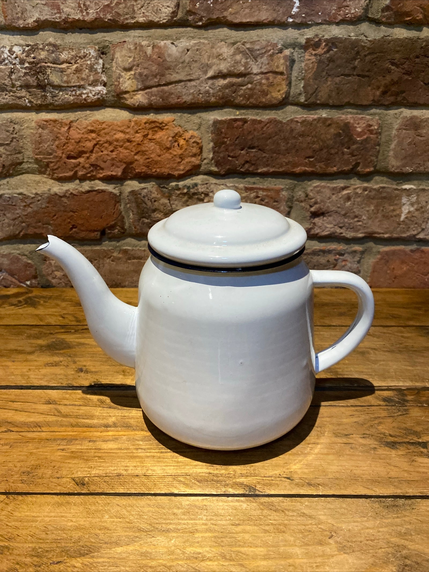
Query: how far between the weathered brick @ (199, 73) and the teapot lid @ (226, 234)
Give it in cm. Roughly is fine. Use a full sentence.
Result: The distance separating the weathered brick @ (199, 73) and the teapot lid @ (226, 234) is roughly 32cm.
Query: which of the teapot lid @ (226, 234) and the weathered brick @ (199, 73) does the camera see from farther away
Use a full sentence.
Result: Of the pair the teapot lid @ (226, 234) and the weathered brick @ (199, 73), the one farther out is the weathered brick.
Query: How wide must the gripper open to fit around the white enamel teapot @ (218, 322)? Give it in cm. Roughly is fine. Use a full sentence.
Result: The span of the white enamel teapot @ (218, 322) from edge to edge is 24cm.
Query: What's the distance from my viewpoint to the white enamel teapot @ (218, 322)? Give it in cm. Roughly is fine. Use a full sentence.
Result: Measured from the camera, the white enamel teapot @ (218, 322) is 52cm away.
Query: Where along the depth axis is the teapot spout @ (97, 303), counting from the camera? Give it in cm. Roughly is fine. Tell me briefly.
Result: The teapot spout @ (97, 303) lies at roughly 58cm from the camera.
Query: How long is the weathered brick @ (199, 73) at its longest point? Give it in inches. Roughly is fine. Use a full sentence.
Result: In the real world, the longest dimension of the weathered brick @ (199, 73) is about 8in.
